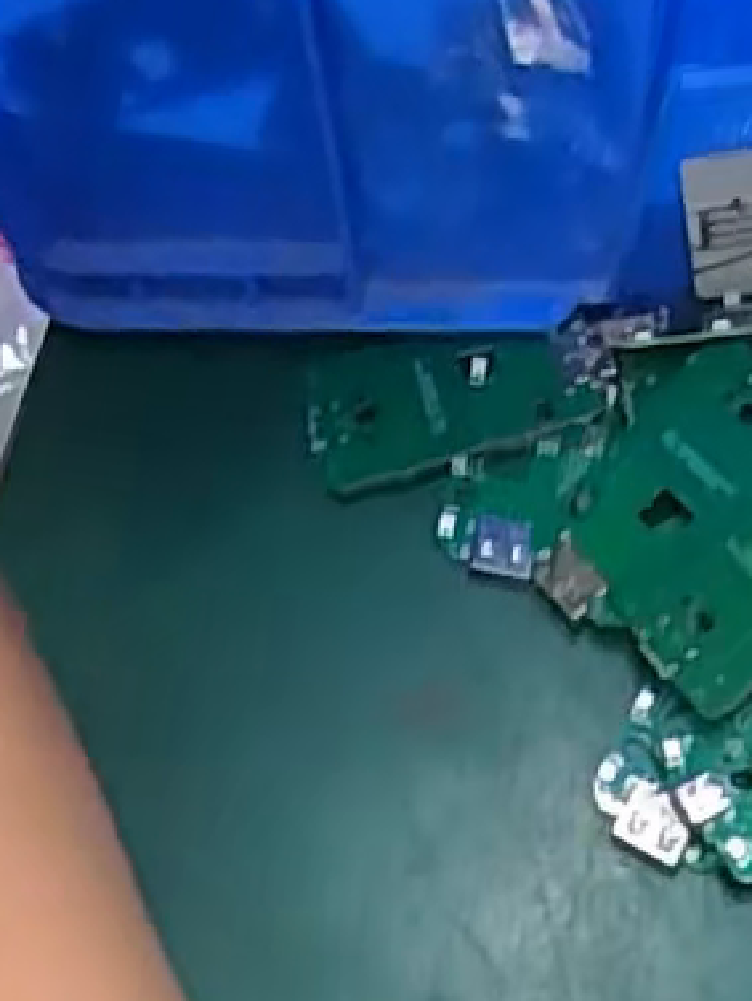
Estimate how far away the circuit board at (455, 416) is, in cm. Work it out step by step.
Endpoints: (316, 464), (597, 389)
True size ≈ 6.1 cm
Size in pixels = √((597 − 316)² + (464 − 389)²) = 291 px
Focal length ≈ 1610 px
Depth = focal length × true size / size in pixels = 1610 × 6.1 / 291 = 33.7 cm
